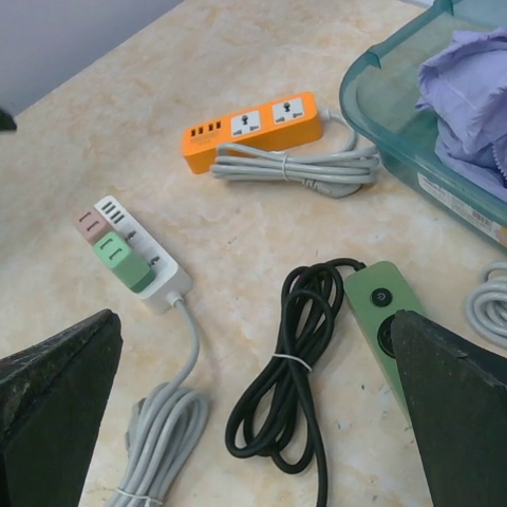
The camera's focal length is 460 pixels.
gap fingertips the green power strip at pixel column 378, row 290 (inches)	8.8
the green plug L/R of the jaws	left
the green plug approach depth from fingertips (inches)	6.7
